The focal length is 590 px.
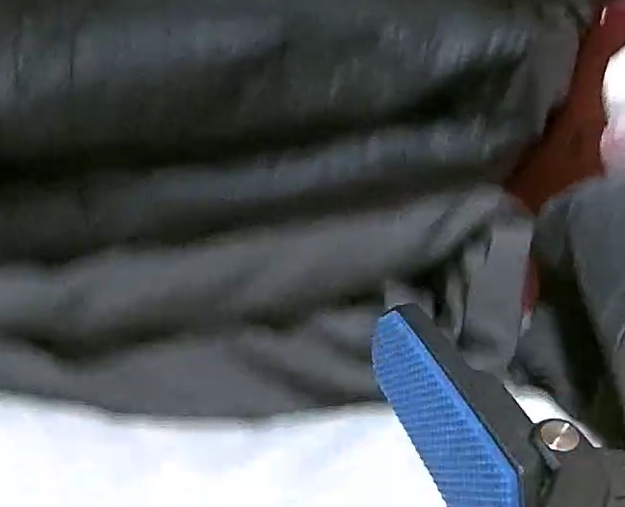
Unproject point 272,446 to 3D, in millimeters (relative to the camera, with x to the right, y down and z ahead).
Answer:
(-14, 92, 272)

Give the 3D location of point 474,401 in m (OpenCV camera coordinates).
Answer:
(0.027, 0.024, 0.091)

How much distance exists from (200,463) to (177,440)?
0.78 inches

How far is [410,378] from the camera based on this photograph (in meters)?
0.11

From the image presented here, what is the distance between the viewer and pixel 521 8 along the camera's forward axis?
1.565 feet

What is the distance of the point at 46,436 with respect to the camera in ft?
0.84

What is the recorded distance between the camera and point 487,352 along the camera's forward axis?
270 millimetres

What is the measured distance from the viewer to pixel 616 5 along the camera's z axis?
448 millimetres

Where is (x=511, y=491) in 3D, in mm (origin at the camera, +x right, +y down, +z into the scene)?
(30, 33, 75)

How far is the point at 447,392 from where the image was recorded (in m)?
0.10

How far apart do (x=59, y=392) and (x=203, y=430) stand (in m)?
0.07

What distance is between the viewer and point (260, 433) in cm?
28.1

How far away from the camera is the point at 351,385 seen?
271mm

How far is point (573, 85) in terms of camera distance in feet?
1.53

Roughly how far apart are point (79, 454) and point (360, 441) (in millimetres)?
130
